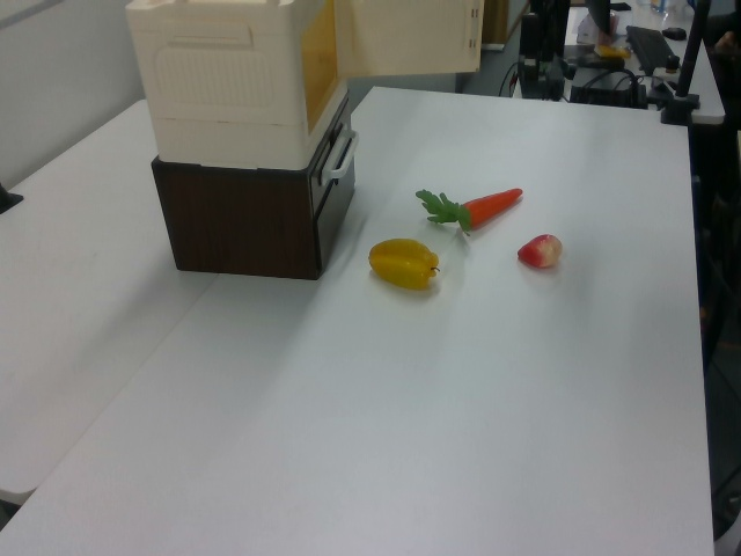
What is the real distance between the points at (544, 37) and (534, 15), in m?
0.045
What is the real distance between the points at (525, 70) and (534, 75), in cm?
1.8
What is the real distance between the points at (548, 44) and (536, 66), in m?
0.092
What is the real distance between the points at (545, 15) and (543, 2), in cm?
2.9
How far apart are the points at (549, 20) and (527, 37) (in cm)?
5.4
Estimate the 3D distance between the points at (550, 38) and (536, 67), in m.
0.094
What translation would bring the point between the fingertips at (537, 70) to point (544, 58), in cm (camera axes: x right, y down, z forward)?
1.8, -2.8, 2.9
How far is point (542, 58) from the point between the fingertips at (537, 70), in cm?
4.4
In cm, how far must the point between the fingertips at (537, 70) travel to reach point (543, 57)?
4.4
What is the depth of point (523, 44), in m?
1.058
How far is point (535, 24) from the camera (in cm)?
103.5
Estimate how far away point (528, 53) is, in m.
1.059
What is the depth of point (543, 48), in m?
1.160
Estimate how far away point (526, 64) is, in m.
1.087
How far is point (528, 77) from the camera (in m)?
1.097
